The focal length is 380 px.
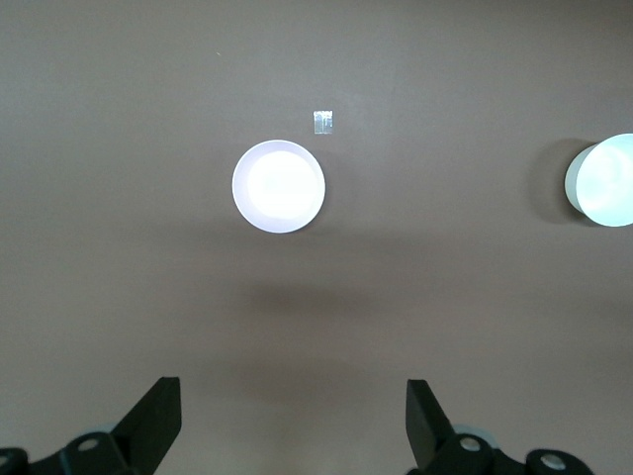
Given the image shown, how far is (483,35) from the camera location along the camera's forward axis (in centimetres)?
49.3

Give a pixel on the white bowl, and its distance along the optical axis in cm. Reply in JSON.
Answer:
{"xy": [603, 180], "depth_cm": 51.6}

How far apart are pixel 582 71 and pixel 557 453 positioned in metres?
0.56

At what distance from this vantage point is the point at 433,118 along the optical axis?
516 millimetres

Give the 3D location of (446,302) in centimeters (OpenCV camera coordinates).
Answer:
(18.9, 9.0, 57.0)

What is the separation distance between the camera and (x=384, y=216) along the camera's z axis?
54.6cm

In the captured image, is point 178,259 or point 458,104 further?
point 178,259

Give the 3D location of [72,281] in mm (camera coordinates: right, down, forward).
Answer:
(-371, 60, 572)

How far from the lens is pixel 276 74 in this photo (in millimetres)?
508

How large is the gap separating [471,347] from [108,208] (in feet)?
1.89

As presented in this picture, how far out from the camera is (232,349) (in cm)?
59.1

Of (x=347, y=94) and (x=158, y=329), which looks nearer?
(x=347, y=94)

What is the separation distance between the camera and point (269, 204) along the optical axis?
0.54 m

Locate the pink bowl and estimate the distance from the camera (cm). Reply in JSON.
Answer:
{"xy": [279, 186], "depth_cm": 53.8}

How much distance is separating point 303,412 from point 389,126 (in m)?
0.46

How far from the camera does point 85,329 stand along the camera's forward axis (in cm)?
58.8

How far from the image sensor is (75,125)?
0.52 metres

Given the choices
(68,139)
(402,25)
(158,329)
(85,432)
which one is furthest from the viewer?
(85,432)

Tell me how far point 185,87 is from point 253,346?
1.263 ft
